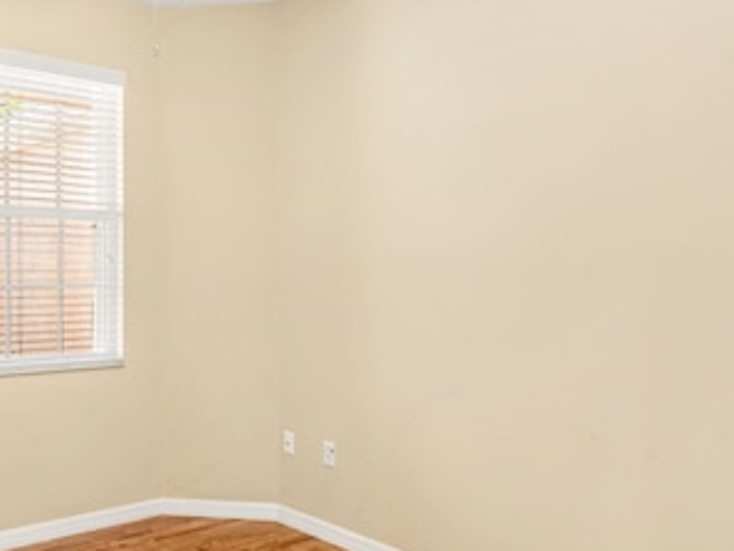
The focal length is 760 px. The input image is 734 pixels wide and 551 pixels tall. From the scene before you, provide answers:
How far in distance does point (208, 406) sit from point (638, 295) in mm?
2123

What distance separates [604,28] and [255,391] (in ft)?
7.40

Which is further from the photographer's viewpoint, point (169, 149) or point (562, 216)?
point (169, 149)

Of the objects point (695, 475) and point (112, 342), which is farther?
point (112, 342)

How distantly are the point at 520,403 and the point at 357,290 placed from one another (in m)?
0.92

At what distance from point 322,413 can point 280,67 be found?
1.74m

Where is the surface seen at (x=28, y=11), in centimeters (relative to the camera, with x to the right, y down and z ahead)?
(-155, -122, 327)

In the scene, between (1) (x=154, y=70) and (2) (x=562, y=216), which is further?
(1) (x=154, y=70)

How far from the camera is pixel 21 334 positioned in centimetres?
333

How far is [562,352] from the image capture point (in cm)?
286

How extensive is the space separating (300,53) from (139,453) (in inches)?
85.1

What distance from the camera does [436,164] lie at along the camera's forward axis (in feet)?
10.6

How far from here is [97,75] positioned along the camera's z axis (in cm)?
355

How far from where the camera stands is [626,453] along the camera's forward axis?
2.70 m

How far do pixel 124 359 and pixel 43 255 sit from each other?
2.17 ft

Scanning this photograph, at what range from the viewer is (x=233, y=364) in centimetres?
386

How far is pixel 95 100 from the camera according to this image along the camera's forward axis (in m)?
3.60

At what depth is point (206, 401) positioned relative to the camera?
3.84 metres

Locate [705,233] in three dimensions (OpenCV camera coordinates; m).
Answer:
(0.98, -0.13, 2.54)

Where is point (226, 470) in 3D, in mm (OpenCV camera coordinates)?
(-736, 1006, 3852)

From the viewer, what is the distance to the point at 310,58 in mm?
3709
